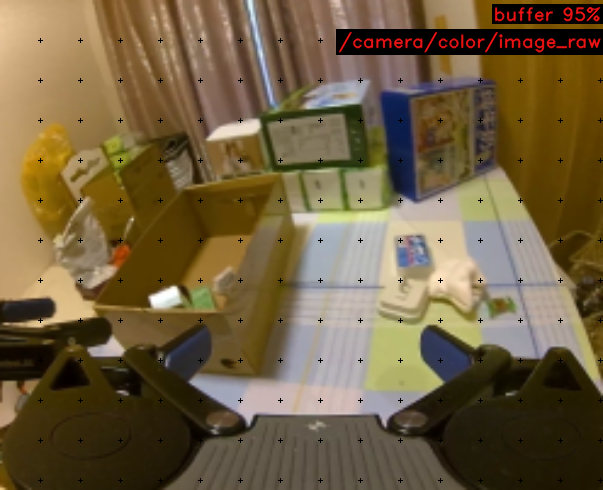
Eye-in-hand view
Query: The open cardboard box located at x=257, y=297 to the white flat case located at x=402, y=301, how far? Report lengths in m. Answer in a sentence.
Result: The direct distance between the open cardboard box located at x=257, y=297 and the white flat case located at x=402, y=301 works out to 0.192 m.
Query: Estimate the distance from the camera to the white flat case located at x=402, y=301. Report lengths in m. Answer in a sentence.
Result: From the lens, the white flat case located at x=402, y=301 is about 0.406 m away.
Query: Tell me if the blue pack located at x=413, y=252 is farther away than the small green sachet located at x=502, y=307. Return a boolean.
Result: true
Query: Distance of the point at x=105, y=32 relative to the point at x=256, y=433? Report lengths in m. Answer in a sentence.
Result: The 3D distance between the point at x=256, y=433 and the point at x=105, y=32 comes to 2.283 m.
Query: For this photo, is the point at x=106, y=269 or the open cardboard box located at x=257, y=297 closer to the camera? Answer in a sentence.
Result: In this photo, of the point at x=106, y=269 and the open cardboard box located at x=257, y=297, the one closer to the camera is the open cardboard box located at x=257, y=297.
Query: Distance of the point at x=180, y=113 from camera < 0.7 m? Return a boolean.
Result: false
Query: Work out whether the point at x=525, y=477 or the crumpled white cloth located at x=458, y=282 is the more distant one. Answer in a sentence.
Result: Comparing the crumpled white cloth located at x=458, y=282 and the point at x=525, y=477, the more distant object is the crumpled white cloth located at x=458, y=282.
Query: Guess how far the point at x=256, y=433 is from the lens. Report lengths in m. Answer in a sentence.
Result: Looking through the camera, the point at x=256, y=433 is about 0.053 m away.
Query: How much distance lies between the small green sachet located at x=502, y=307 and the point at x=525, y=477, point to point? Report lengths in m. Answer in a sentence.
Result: The real-world distance between the small green sachet located at x=502, y=307 and the point at x=525, y=477 is approximately 0.428 m.
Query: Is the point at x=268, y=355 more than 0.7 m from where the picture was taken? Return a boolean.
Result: false
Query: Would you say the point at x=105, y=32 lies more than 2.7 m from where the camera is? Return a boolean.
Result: false
